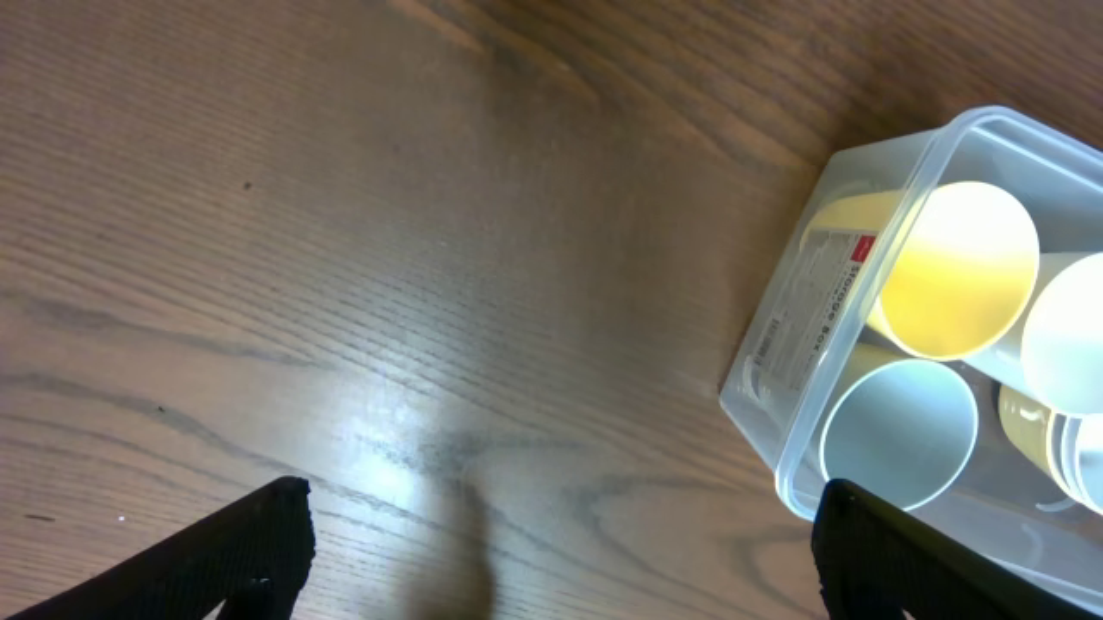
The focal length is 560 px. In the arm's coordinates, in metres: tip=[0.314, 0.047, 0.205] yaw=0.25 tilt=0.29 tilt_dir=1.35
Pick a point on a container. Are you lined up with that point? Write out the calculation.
Container: at (1002, 510)
Going straight down, the gripper lands at: (499, 297)
Error right in the picture ≈ 0.339 m
Error up in the picture ≈ -0.152 m
Picture right, in the arm's axes = (cos(yaw), sin(yaw)) = (cos(0.25), sin(0.25)) = (0.969, 0.247)
Picture up, in the arm's axes = (-sin(yaw), cos(yaw)) = (-0.247, 0.969)
Move = error right × picture right + error up × picture up = 0.339 × (0.969, 0.247) + (-0.152) × (-0.247, 0.969) = (0.366, -0.064) m
New position = tip + move = (0.314, 0.047) + (0.366, -0.064) = (0.680, -0.017) m
Length of the move = √(0.366² + (-0.064)²) = 0.372 m
Lined up (within 0.02 m)? 0.372 ≥ 0.02, so no
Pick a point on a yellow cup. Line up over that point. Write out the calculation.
Yellow cup: at (959, 285)
Going straight down, the gripper lands at: (499, 297)
Error right in the picture ≈ 0.206 m
Error up in the picture ≈ 0.016 m
Picture right, in the arm's axes = (cos(yaw), sin(yaw)) = (cos(0.25), sin(0.25)) = (0.969, 0.247)
Picture up, in the arm's axes = (-sin(yaw), cos(yaw)) = (-0.247, 0.969)
Move = error right × picture right + error up × picture up = 0.206 × (0.969, 0.247) + 0.016 × (-0.247, 0.969) = (0.196, 0.066) m
New position = tip + move = (0.314, 0.047) + (0.196, 0.066) = (0.510, 0.113) m
Length of the move = √(0.196² + 0.066²) = 0.207 m
Lined up before moving (within 0.02 m)? 0.207 ≥ 0.02, so no
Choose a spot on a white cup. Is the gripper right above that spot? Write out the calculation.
White cup: at (898, 431)
Going straight down, the gripper lands at: (499, 297)
Error right in the picture ≈ 0.197 m
Error up in the picture ≈ -0.061 m
Picture right, in the arm's axes = (cos(yaw), sin(yaw)) = (cos(0.25), sin(0.25)) = (0.969, 0.247)
Picture up, in the arm's axes = (-sin(yaw), cos(yaw)) = (-0.247, 0.969)
Move = error right × picture right + error up × picture up = 0.197 × (0.969, 0.247) + (-0.061) × (-0.247, 0.969) = (0.206, -0.010) m
New position = tip + move = (0.314, 0.047) + (0.206, -0.010) = (0.520, 0.037) m
Length of the move = √(0.206² + (-0.010)²) = 0.206 m
Lined up (within 0.02 m)? 0.206 ≥ 0.02, so no
